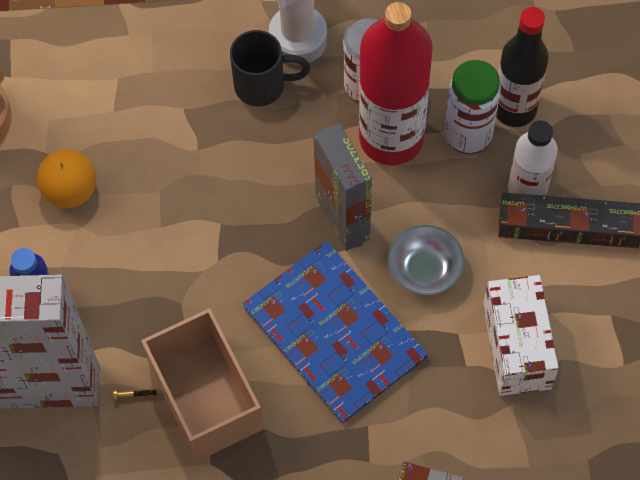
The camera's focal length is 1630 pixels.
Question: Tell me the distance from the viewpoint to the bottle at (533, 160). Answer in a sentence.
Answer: In camera coordinates, the bottle at (533, 160) has a depth of 2.04 metres.

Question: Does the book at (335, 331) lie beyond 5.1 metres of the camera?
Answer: no

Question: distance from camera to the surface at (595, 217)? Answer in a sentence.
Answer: In camera coordinates, the surface at (595, 217) has a depth of 2.10 metres.

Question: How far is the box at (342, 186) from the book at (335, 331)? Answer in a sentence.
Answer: Measured in 3D, the distance from the box at (342, 186) to the book at (335, 331) is 0.21 metres.

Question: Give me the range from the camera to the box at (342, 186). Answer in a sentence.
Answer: The box at (342, 186) has a depth from the camera of 1.97 metres.

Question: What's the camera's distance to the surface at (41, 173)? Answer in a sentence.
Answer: From where the picture was taken, the surface at (41, 173) is about 2.11 metres away.

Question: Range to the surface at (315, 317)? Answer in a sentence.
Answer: The distance from the camera to the surface at (315, 317) is 2.08 metres.

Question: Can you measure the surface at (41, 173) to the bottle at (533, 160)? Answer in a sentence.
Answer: From the surface at (41, 173) to the bottle at (533, 160) it is 0.63 metres.

